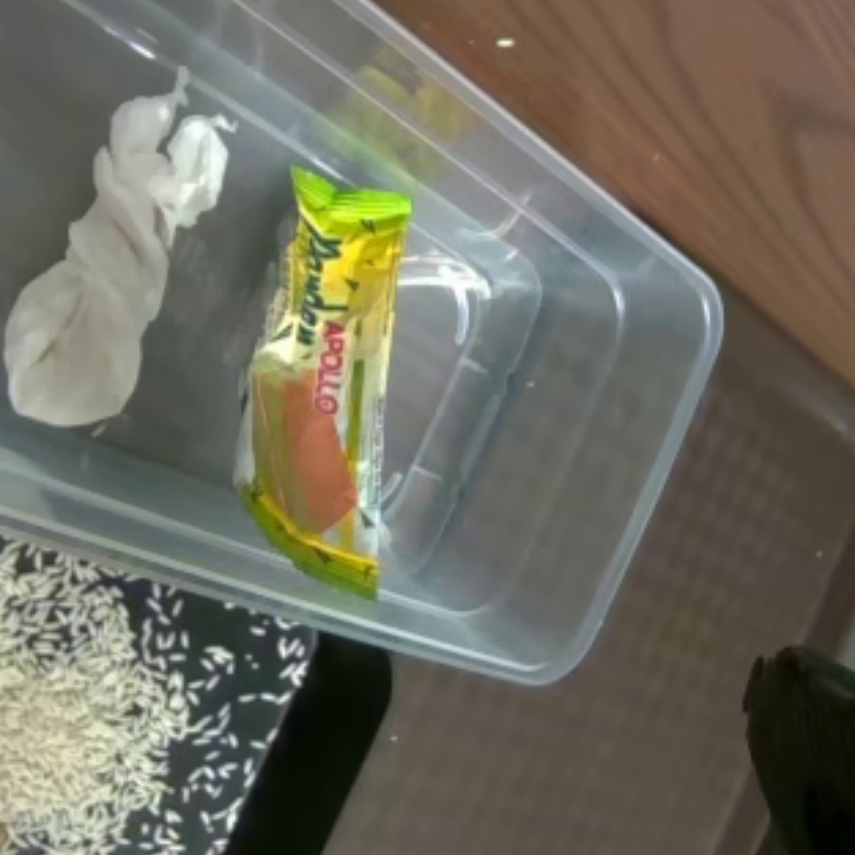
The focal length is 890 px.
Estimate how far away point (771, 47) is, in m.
0.413
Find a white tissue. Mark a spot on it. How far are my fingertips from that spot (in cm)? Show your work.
Where the fingertips would meet: at (351, 700), depth ~ 9.5 cm
White tissue: at (89, 302), depth ~ 24.7 cm
Forward = object depth - fingertip depth = 24.7 - 9.5 = 15.2 cm
Right of the fingertips ~ -7.4 cm
Down from the fingertips ~ -5.7 cm
Straight-line distance = sqrt(forward**2 + right**2 + down**2) = sqrt(15.2**2 + (-7.4)**2 + (-5.7)**2) = 17.8 cm
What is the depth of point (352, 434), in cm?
25.9
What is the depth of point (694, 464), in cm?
43.1
